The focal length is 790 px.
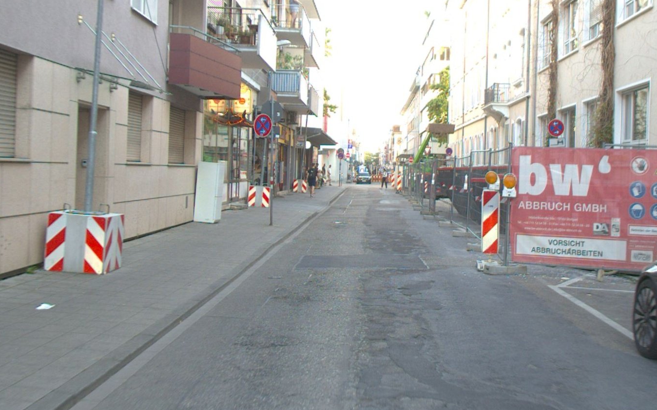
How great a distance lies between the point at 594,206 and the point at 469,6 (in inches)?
1800

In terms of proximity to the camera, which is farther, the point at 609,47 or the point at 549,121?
the point at 549,121

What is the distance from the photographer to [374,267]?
13.3 meters

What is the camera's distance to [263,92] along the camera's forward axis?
32.2 m

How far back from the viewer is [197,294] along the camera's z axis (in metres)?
10.1

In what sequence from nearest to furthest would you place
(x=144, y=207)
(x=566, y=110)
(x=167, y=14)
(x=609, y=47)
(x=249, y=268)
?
(x=249, y=268) → (x=144, y=207) → (x=167, y=14) → (x=609, y=47) → (x=566, y=110)

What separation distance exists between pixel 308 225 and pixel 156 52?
893 cm

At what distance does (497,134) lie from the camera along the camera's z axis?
4253cm

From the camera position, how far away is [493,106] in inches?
1539

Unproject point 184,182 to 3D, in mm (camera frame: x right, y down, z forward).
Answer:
(-3639, -551, 20262)

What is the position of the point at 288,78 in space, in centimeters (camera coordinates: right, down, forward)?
(-178, -540, 3521)

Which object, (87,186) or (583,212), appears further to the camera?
(87,186)

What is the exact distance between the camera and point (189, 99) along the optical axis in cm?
1943

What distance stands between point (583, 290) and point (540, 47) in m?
23.9

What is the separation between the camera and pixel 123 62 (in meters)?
14.2

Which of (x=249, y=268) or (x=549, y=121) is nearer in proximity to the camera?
(x=249, y=268)

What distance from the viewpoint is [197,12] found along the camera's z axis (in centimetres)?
2073

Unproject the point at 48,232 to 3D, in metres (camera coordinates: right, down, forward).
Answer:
(-3.77, 0.35, 10.97)

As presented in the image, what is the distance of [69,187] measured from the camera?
38.9ft

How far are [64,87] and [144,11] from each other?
5.09 metres

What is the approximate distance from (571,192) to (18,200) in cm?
792

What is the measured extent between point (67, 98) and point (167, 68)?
547 cm

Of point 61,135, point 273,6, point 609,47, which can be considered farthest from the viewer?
point 273,6
